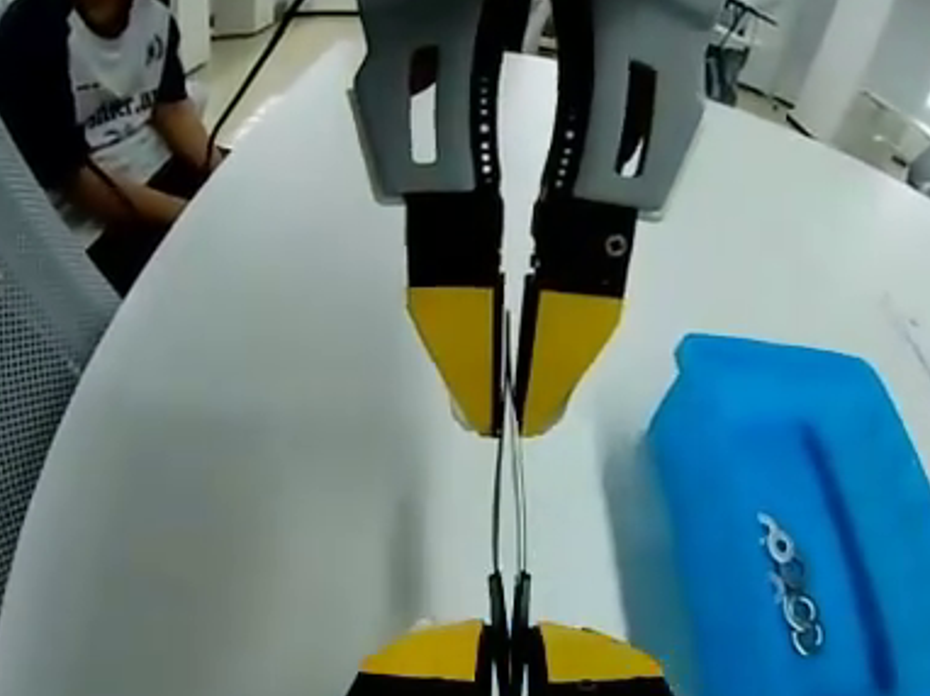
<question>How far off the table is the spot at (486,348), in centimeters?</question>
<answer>about 8.7 cm</answer>
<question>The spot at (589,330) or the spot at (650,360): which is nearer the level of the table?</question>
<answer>the spot at (650,360)</answer>
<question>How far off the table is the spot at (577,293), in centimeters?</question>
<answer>about 10.5 cm</answer>
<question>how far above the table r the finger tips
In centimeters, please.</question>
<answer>about 4.5 cm</answer>
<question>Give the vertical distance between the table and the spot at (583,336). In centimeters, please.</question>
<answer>about 9.5 cm</answer>
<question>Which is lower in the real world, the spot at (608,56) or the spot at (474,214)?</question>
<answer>the spot at (474,214)</answer>
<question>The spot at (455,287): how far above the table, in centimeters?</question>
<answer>about 10.1 cm</answer>
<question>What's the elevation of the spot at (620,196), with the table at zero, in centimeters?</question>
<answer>about 12.7 cm</answer>
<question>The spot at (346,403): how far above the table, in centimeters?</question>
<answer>about 0.0 cm</answer>
